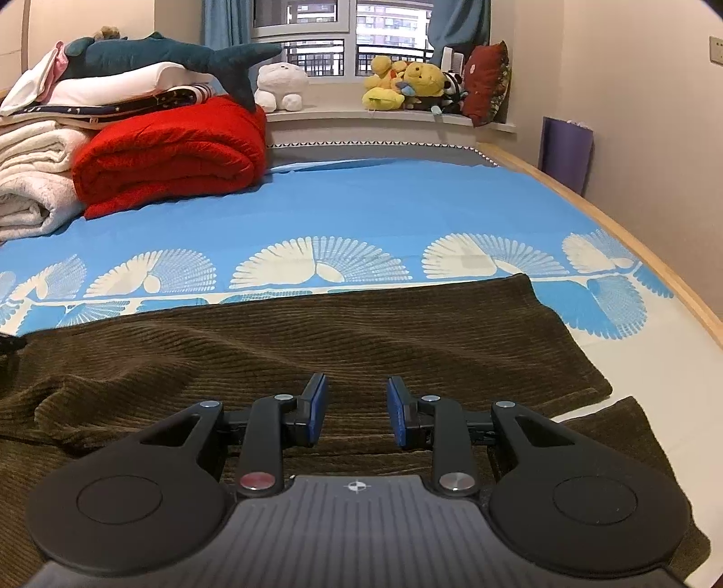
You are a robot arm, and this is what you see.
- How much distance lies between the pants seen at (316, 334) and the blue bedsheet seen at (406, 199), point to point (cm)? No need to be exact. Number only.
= 51
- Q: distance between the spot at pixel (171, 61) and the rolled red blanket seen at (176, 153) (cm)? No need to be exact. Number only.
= 37
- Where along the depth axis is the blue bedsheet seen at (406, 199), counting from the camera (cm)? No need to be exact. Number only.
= 77
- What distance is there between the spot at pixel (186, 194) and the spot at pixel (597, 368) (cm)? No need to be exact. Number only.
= 97
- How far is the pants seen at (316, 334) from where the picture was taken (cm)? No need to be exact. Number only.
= 38
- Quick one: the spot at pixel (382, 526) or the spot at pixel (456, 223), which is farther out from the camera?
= spot at pixel (456, 223)
